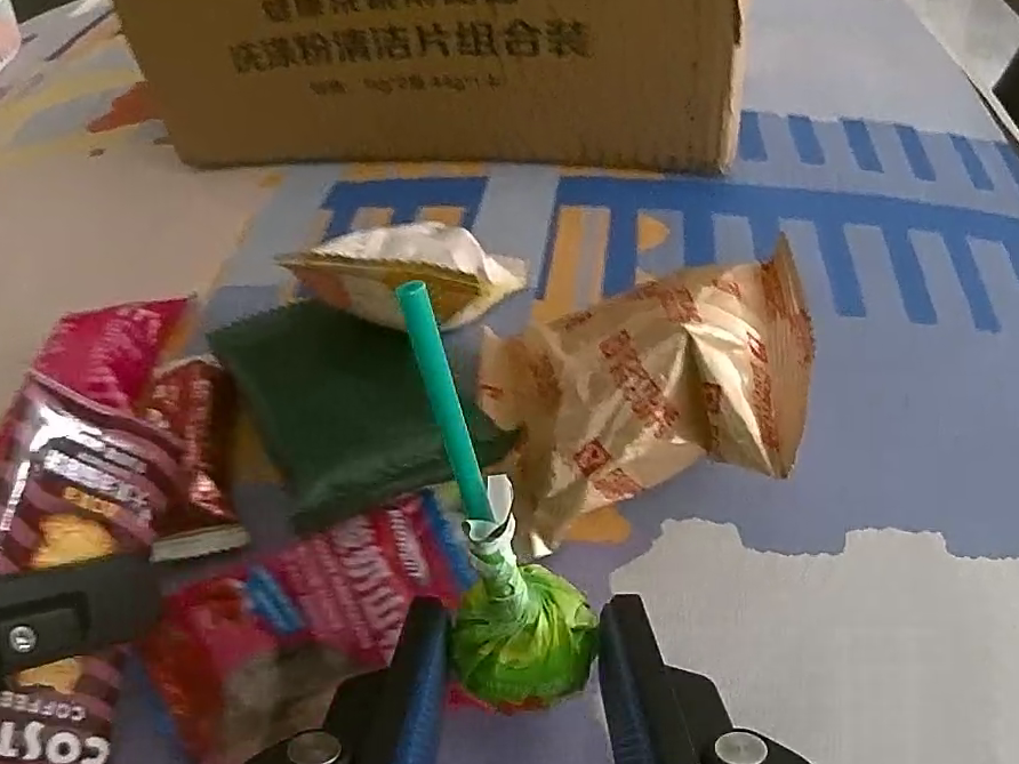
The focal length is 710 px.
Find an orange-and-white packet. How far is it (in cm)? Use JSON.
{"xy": [695, 364], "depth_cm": 13.2}
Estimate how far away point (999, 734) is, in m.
0.117
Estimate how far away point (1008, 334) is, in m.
0.177
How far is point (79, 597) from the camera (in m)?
0.112
